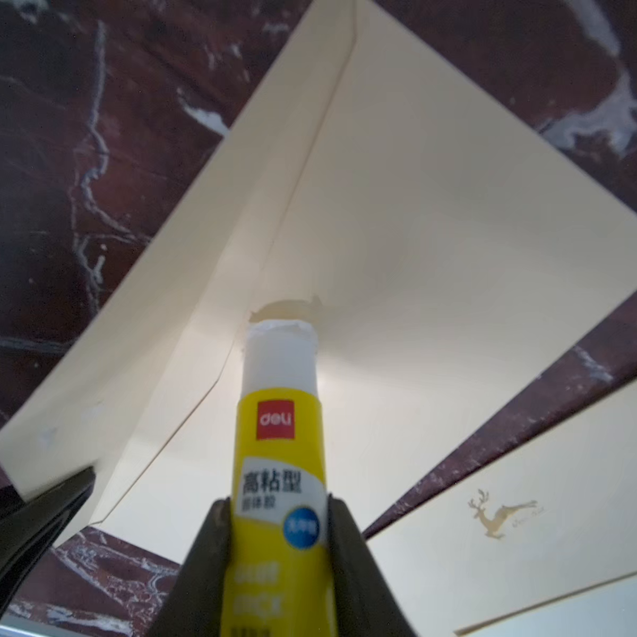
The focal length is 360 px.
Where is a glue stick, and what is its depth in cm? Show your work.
Position in the image: (280, 435)
Edges: (232, 478), (325, 478)
Span in the image = 325 - 232 = 93 px
Real span ≈ 2.3 cm
Distance from the camera = focal length * real span / span in the image = 360 * 2.3 / 93 = 8.9 cm
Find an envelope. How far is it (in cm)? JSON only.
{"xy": [464, 209], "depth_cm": 10.0}
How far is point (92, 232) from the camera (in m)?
0.11
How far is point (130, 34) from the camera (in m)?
0.09
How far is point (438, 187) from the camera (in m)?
0.10
